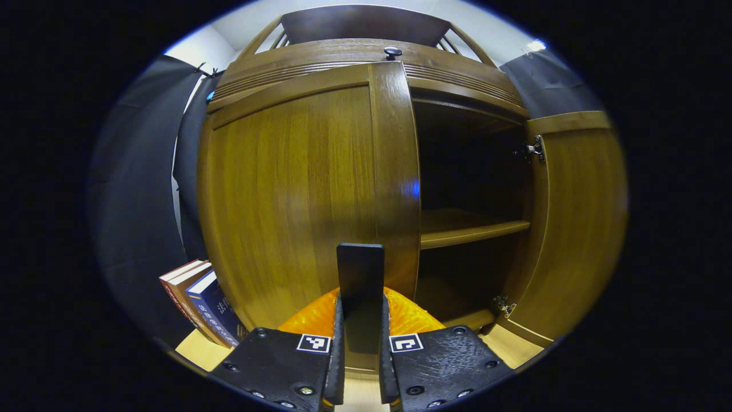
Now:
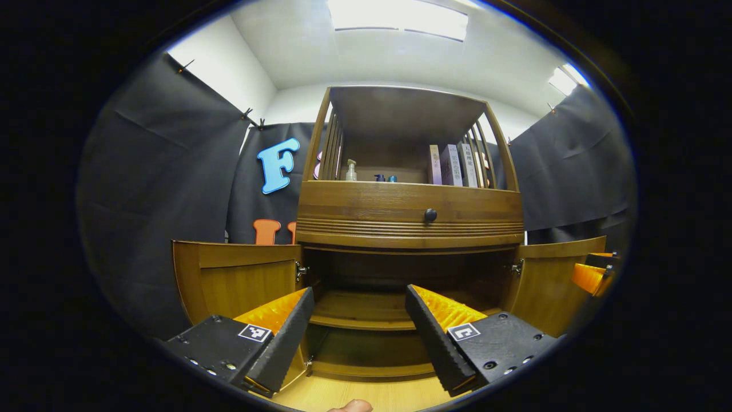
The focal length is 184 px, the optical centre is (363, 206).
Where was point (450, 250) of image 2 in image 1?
[436, 97]
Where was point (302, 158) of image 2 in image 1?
hidden
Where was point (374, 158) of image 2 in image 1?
hidden
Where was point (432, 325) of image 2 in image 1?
on the gripper
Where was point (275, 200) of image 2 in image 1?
hidden
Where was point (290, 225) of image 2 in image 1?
hidden
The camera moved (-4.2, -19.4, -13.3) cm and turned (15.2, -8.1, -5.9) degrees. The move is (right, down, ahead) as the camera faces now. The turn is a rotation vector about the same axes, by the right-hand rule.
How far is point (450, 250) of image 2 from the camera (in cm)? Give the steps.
In image 1: (436, 97)
Lens distortion: too large to triangulate
Depth by eye ~ 33.2 cm
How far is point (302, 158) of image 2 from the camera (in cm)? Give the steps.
In image 1: hidden, so can't triangulate
Depth by eye ~ 87.7 cm
